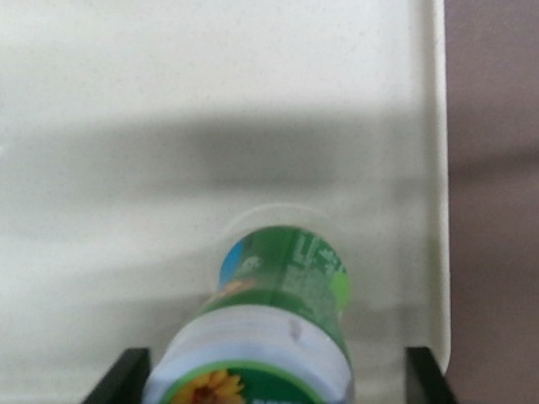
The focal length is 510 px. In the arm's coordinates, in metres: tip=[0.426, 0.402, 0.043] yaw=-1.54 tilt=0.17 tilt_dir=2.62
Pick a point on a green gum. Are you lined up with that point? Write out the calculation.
Green gum: at (269, 354)
Where the gripper would land: (282, 359)
Gap right in the picture ≈ 0.003 m
Gap up in the picture ≈ 0.023 m
Picture right, in the arm's axes = (cos(yaw), sin(yaw)) = (cos(-1.54), sin(-1.54)) = (0.031, -1.000)
Picture up, in the arm's axes = (-sin(yaw), cos(yaw)) = (1.000, 0.031)
Move = gap right * picture right + gap up * picture up = 0.003 * (0.031, -1.000) + 0.023 * (1.000, 0.031) = (0.023, -0.002) m
Target = tip + move = (0.426, 0.402) + (0.023, -0.002) = (0.449, 0.400) m
Length of the move = sqrt(0.023^2 + (-0.002)^2) = 0.023 m
Lined up (within 0.02 m)? 0.023 >= 0.02, so no
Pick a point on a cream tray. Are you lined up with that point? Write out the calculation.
Cream tray: at (216, 26)
Where the gripper would land: (282, 359)
Gap right in the picture ≈ -0.027 m
Gap up in the picture ≈ 0.100 m
Picture right, in the arm's axes = (cos(yaw), sin(yaw)) = (cos(-1.54), sin(-1.54)) = (0.031, -1.000)
Picture up, in the arm's axes = (-sin(yaw), cos(yaw)) = (1.000, 0.031)
Move = gap right * picture right + gap up * picture up = -0.027 * (0.031, -1.000) + 0.100 * (1.000, 0.031) = (0.099, 0.030) m
Target = tip + move = (0.426, 0.402) + (0.099, 0.030) = (0.525, 0.432) m
Length of the move = sqrt(0.099^2 + 0.030^2) = 0.103 m
Lined up (within 0.02 m)? 0.103 >= 0.02, so no
